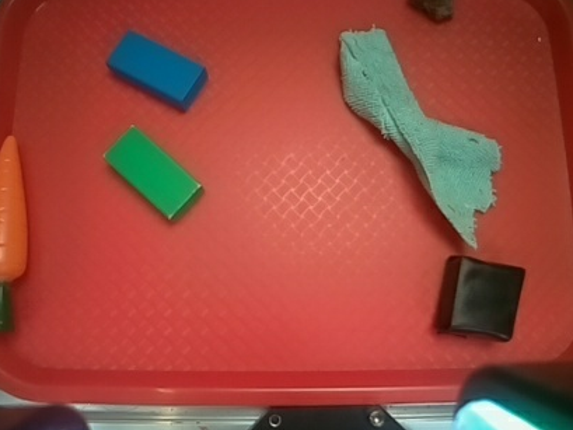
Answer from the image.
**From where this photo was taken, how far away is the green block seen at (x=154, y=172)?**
293 mm

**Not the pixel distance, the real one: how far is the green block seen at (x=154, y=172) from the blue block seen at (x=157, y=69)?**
70 mm

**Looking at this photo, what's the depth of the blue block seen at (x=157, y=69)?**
305 mm

